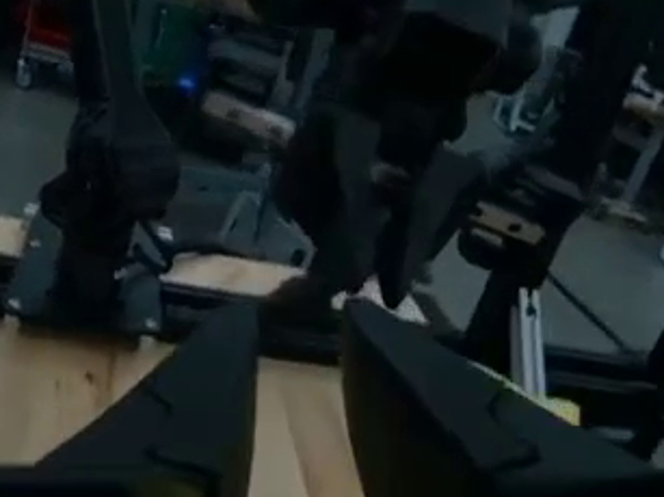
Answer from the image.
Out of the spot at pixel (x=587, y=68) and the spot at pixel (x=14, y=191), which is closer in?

The spot at pixel (x=587, y=68) sits closer.

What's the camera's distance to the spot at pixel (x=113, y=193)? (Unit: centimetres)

About 50.8cm from the camera.

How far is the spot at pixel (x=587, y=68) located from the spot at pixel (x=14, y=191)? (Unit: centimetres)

Looks like 252.8cm.

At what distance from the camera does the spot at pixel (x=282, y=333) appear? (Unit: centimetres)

Roughly 61.5cm from the viewpoint.

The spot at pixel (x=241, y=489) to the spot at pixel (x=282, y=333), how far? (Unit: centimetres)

Somewhere around 53.9cm.

